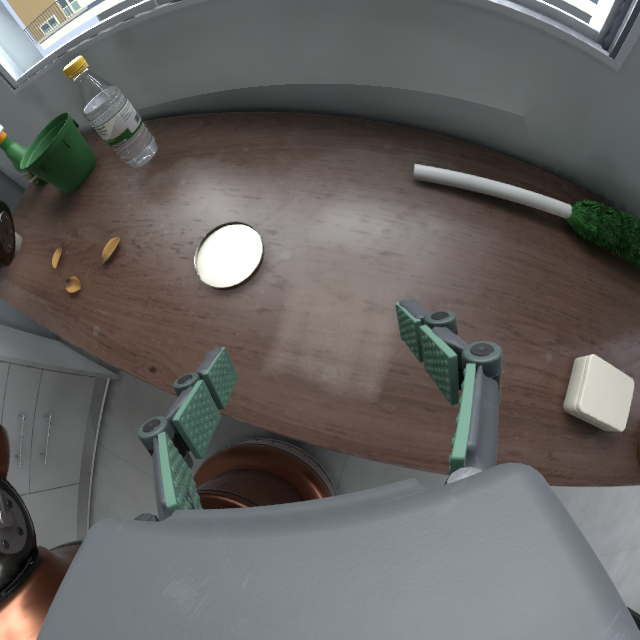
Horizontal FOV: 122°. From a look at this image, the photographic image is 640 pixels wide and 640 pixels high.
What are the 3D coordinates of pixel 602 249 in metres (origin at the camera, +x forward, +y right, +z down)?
(0.283, 0.398, -0.099)

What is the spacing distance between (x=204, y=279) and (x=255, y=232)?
78mm

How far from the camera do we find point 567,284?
10.95 inches

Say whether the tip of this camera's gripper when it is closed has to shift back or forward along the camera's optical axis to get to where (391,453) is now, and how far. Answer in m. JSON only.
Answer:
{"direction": "forward", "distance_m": 0.090}

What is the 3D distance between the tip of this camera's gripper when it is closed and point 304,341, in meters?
0.124

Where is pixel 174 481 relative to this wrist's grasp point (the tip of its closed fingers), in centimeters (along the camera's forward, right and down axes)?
(-9.1, -4.2, 3.3)

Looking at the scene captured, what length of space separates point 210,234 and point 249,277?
0.082 meters

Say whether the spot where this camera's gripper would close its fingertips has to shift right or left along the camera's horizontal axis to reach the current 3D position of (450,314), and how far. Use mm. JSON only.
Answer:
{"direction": "right", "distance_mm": 67}

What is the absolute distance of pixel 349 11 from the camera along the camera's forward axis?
207 millimetres

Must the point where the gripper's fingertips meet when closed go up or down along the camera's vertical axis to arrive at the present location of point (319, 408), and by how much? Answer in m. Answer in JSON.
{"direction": "down", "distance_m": 0.065}

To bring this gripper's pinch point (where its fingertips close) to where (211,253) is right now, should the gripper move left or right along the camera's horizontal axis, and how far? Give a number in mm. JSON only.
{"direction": "left", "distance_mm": 121}

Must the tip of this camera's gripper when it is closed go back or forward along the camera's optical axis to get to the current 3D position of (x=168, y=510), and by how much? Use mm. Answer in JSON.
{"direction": "back", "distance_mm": 101}

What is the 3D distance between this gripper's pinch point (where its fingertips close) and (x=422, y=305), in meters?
0.164

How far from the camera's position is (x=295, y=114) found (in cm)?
37.5

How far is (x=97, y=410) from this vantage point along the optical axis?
108.3 centimetres

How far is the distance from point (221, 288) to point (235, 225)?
0.080 m

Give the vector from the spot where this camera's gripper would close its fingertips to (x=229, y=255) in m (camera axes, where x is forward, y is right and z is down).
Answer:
(0.152, -0.097, -0.091)

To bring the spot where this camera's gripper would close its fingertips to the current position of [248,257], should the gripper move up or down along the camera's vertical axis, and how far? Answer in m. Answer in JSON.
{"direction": "up", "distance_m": 0.087}

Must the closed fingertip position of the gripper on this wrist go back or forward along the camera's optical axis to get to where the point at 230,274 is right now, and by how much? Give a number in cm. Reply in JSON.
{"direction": "forward", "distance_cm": 14.6}

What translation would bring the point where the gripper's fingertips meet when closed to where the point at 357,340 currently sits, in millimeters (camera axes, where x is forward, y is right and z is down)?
(118, 40, 1)
